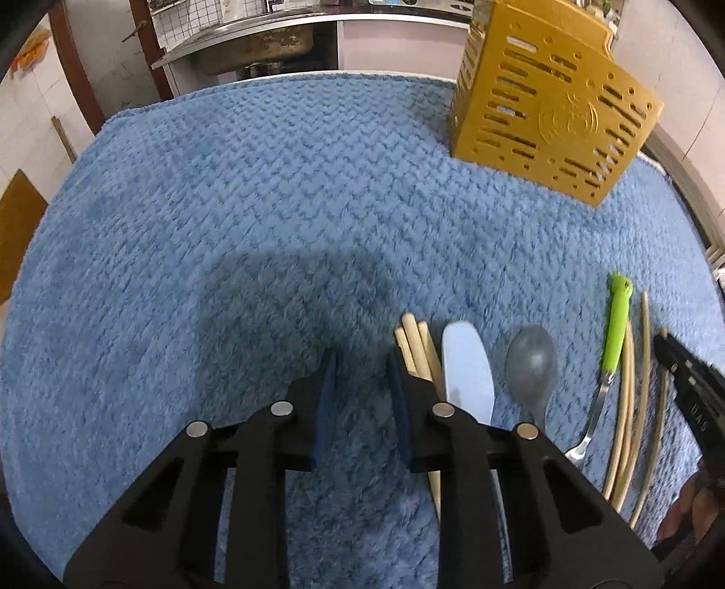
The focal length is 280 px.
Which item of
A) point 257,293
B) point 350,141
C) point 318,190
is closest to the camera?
point 257,293

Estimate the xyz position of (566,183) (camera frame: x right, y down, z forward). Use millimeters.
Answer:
(171, -88, 176)

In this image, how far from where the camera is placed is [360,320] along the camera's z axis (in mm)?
134

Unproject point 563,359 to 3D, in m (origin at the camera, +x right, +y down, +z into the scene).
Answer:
(0.114, 0.040, 0.125)

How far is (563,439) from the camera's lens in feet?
0.346

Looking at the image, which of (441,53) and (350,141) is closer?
(350,141)

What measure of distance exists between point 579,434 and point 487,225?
140 mm

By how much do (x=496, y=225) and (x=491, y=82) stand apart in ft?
0.319

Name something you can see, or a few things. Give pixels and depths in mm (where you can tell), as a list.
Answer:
- frog-handled green fork [616,326]
- pale blue spoon [467,367]: 112 mm
- blue cloth [272,227]: 157 mm
- grey spoon [530,363]: 112 mm

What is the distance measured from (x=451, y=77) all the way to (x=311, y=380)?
1.272m

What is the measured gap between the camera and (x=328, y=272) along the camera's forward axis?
145mm

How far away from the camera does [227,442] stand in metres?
0.062

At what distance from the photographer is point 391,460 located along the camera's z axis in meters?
0.106

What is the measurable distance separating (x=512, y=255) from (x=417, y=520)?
155mm

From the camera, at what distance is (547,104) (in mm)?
126

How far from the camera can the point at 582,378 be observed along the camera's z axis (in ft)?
0.393

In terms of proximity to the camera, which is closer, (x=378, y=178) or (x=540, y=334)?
(x=540, y=334)

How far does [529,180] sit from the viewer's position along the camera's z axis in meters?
0.188
